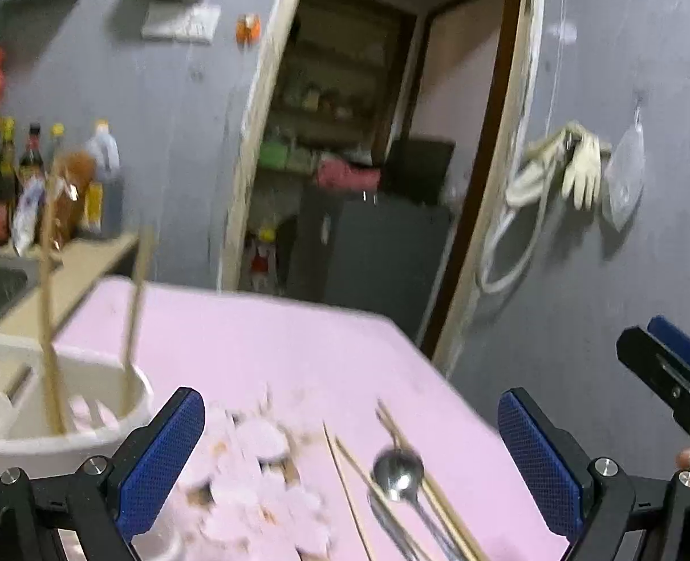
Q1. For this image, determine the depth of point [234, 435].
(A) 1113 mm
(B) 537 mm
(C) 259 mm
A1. (C)

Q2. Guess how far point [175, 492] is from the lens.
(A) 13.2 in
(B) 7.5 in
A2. (B)

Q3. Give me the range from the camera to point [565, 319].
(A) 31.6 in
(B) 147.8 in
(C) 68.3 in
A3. (A)

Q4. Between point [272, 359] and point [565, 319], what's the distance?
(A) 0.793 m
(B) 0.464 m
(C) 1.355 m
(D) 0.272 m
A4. (A)

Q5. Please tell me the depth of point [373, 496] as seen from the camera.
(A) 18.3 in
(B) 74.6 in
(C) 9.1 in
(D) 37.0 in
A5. (C)

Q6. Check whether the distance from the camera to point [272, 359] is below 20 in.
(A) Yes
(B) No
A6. (A)

